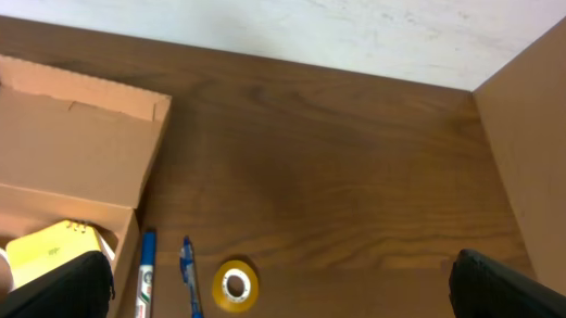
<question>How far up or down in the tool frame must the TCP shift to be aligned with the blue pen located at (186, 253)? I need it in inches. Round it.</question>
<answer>The TCP, moving up or down in the gripper's frame to center on the blue pen located at (186, 253), needs to go 9 in down.</answer>
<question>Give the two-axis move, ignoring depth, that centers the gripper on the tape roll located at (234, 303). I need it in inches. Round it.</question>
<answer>In the wrist camera view, aligning the jaws with the tape roll located at (234, 303) takes a move of 2 in to the left and 10 in down.</answer>
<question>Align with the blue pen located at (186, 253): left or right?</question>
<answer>With respect to the fingers, the blue pen located at (186, 253) is located on the left.</answer>
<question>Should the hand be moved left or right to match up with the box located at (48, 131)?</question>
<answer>With respect to the fingers, the box located at (48, 131) is located on the left.</answer>
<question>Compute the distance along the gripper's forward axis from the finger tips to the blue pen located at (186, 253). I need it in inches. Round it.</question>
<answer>The forward offset of the blue pen located at (186, 253) from the gripper's fingertips along the gripper's axis is 10 in.</answer>
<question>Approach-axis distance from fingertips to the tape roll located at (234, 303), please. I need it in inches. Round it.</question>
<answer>In the gripper's forward direction, the gap from the tips to the tape roll located at (234, 303) measures 9 in.</answer>
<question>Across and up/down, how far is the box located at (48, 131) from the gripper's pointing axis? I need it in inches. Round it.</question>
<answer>Aligning the claw with the box located at (48, 131) in gripper coordinates takes 10 in to the left and 3 in down.</answer>
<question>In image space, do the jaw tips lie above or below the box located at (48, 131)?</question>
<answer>In the shot, the jaw tips are below the box located at (48, 131).</answer>
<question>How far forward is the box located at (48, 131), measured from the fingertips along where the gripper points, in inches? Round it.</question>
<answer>Along where the gripper points, the separation between its tips and the box located at (48, 131) is 11 in.</answer>
